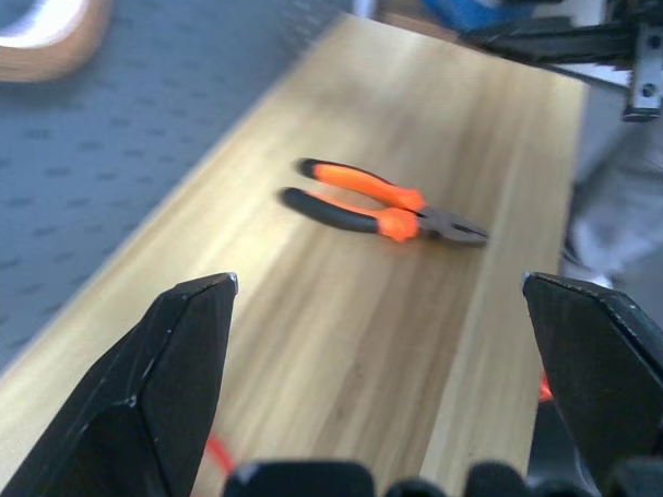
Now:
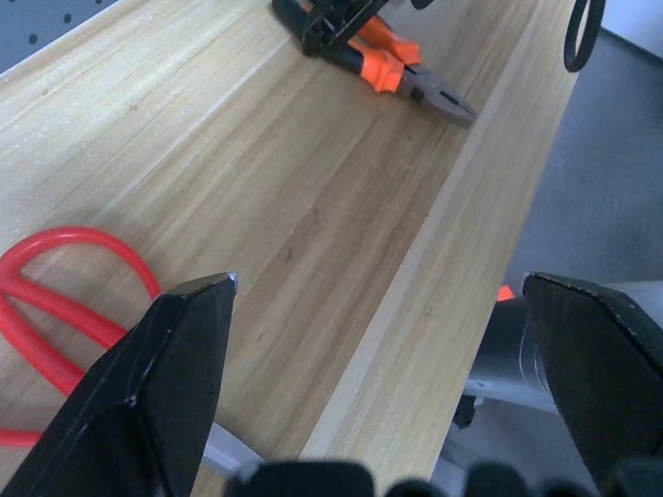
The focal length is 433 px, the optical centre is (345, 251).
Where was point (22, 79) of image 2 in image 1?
[102, 285]
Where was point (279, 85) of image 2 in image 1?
[309, 250]
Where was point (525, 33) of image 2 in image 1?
[516, 152]
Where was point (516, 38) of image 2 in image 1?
[508, 160]
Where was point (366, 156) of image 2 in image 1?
[393, 304]
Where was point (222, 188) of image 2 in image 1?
[274, 358]
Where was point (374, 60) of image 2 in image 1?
[386, 218]
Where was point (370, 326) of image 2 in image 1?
[422, 472]
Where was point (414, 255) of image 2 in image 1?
[450, 394]
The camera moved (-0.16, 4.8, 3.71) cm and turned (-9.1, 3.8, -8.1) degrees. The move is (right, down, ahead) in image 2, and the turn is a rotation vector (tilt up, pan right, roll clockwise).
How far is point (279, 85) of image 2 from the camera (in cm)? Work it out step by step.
Match in image 1: (309, 250)
Lens distortion: small
Corrected for the turn = (309, 250) rotated by (9.1, -3.8, 8.1) degrees = (285, 173)
Disparity in y = 173 - 85 = 88 px
Pixels from centre = 173 - 251 = -78 px
Depth = (focal length * move down - pixels from centre * move ahead) / disparity = (433 * 4.8 - (-78) * 3.71) / 88 = (2078.4 - (-289.38)) / 88 = 2367.78 / 88 = 26.9 cm
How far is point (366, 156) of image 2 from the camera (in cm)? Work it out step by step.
Match in image 1: (393, 304)
Lens distortion: small
Corrected for the turn = (393, 304) rotated by (9.1, -3.8, 8.1) degrees = (361, 239)
Disparity in y = 239 - 156 = 83 px
Pixels from centre = 239 - 251 = -12 px
Depth = (focal length * move down - pixels from centre * move ahead) / disparity = (433 * 4.8 - (-12) * 3.71) / 83 = (2078.4 - (-44.52)) / 83 = 2122.92 / 83 = 25.6 cm
